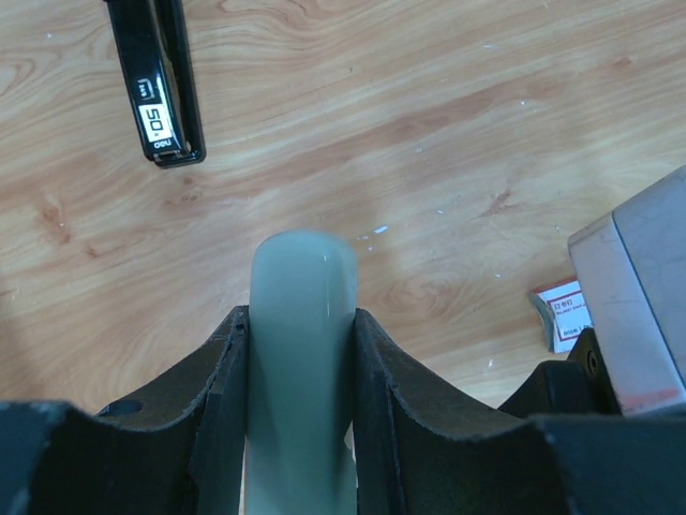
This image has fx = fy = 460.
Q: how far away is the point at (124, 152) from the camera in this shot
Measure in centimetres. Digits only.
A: 28.4
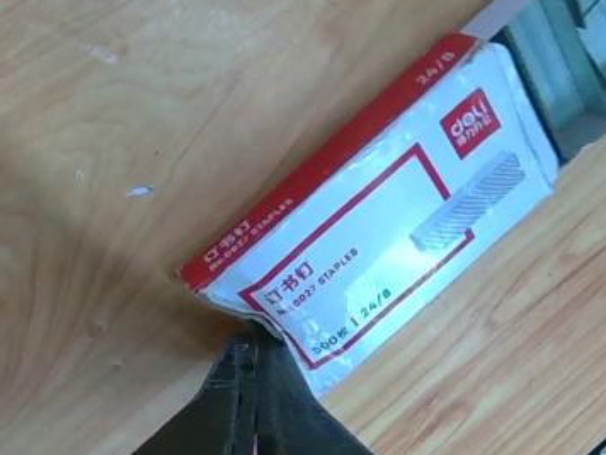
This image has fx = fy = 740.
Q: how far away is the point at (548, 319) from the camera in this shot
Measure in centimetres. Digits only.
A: 18.9
